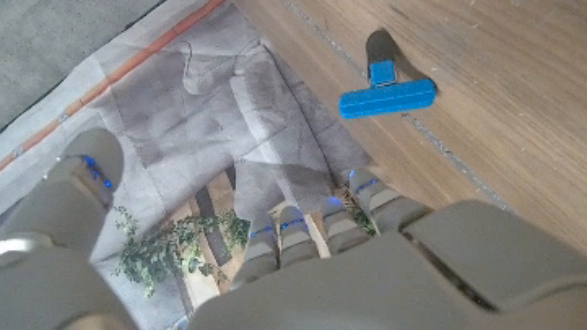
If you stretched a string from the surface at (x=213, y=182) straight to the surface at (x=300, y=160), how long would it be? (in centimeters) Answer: 19.1
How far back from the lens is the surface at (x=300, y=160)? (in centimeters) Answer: 73.0
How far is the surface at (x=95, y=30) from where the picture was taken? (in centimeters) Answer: 102.4
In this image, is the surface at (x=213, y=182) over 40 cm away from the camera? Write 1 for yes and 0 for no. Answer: 1
